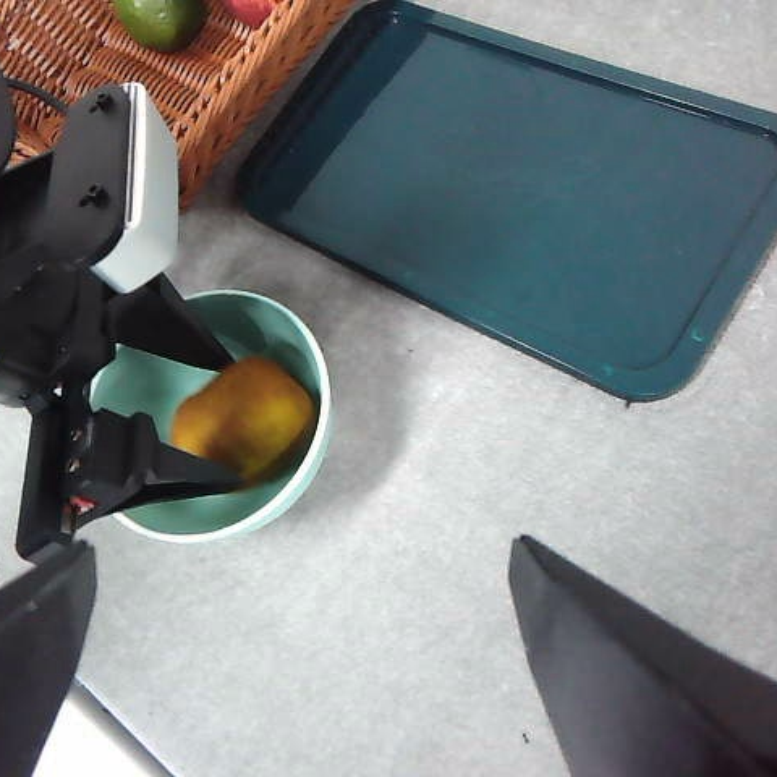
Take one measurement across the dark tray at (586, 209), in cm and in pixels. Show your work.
Actual size: about 26.9 cm
Opposite edges: (312, 70), (749, 279)
Size in the image = sqrt((749 - 312)^2 + (279 - 70)^2) = 484 px
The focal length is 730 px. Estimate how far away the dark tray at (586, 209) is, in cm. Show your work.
Distance = focal length * actual size / size in the image = 730 * 26.9 / 484 = 40.6 cm
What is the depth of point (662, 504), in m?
0.315
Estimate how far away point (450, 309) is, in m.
0.368
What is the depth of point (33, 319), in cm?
25.5
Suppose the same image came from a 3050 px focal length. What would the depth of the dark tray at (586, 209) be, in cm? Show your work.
Distance = focal length * actual size / size in the image = 3050 * 26.9 / 484 = 169.5 cm
